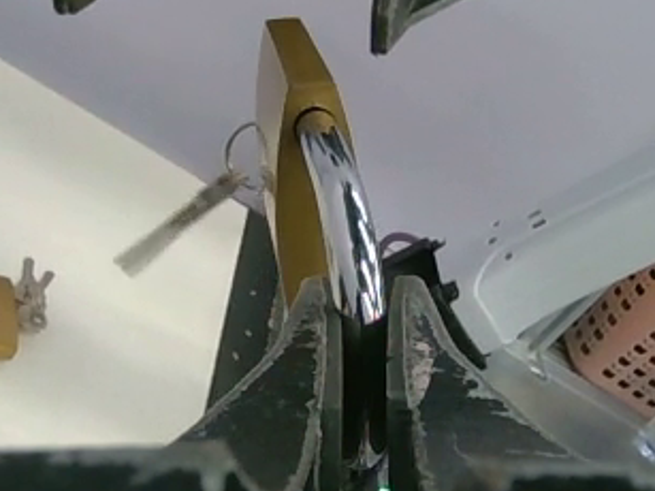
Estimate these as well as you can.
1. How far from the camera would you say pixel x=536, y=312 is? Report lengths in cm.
About 48.8 centimeters.
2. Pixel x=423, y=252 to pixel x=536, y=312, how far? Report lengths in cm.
About 7.8 centimeters.
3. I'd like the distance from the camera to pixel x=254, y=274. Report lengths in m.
About 0.688 meters.
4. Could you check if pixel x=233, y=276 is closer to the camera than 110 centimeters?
Yes.
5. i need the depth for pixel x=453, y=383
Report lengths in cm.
About 9.5 centimeters.
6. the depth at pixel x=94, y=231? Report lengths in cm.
About 60.0 centimeters.
